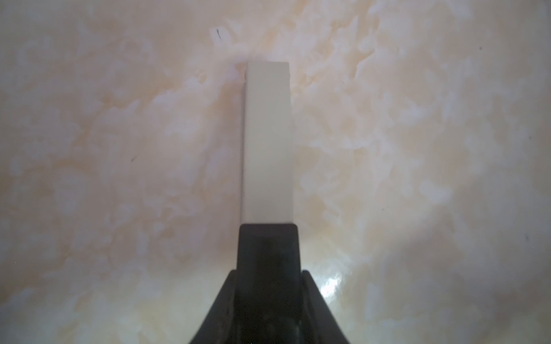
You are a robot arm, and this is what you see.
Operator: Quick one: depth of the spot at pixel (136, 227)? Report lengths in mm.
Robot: 127
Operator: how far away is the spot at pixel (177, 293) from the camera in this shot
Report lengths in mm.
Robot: 127
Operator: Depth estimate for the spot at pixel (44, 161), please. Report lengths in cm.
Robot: 12.5
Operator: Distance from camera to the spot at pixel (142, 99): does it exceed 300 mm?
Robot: Nope
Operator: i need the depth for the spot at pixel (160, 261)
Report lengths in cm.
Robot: 12.7
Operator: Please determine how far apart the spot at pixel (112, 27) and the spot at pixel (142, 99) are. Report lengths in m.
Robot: 0.052
